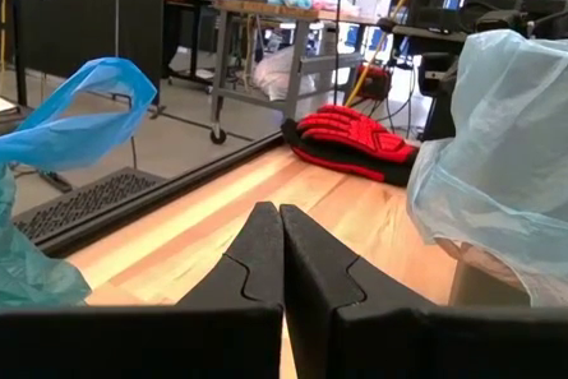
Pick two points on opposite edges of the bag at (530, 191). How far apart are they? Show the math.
Physical size ≈ 11.4 cm
Endpoints: (530, 41), (530, 295)
Size in pixels = 295 − 41 = 254 px
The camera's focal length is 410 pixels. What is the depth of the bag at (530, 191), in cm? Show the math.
Depth = focal length × physical size / size in pixels = 410 × 11.4 / 254 = 18.4 cm
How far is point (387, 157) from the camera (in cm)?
63.2
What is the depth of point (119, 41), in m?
3.40
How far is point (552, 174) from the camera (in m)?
0.19
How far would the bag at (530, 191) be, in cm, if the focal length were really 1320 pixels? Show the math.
Depth = focal length × physical size / size in pixels = 1320 × 11.4 / 254 = 59.2 cm
